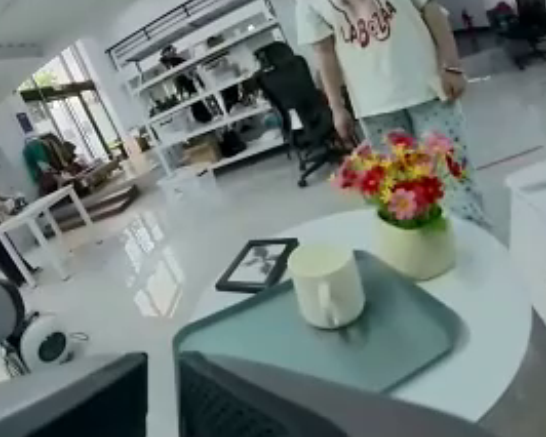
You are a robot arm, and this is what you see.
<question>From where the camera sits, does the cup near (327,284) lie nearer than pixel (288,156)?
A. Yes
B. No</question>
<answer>A</answer>
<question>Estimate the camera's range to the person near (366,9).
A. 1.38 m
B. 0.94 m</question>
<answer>B</answer>
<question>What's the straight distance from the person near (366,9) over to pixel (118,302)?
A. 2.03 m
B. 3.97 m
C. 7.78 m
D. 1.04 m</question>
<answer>A</answer>
